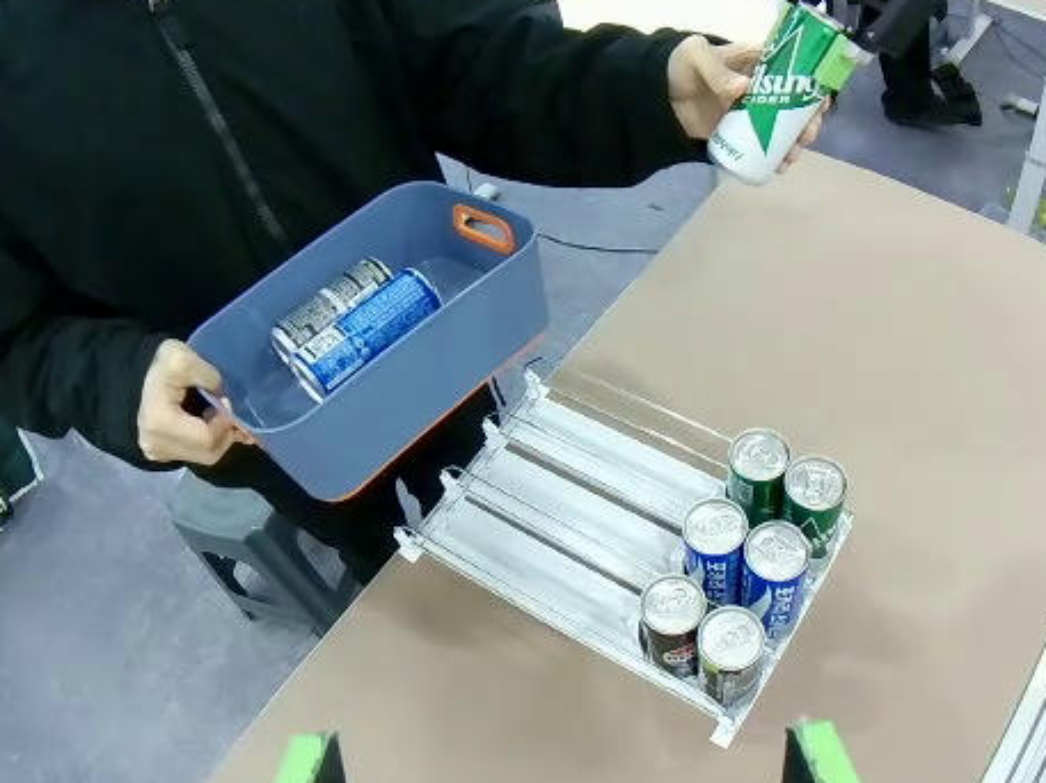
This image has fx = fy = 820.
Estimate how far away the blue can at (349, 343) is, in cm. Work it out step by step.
Physical size ≈ 13.6 cm
Edges: (300, 382), (428, 282)
Size in the image = √((428 − 300)² + (382 − 282)²) = 162 px
Distance = focal length × physical size / size in the image = 820 × 13.6 / 162 = 68.8 cm
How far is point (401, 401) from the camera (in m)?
0.630
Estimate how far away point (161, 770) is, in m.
1.661
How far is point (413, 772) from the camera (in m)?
0.714
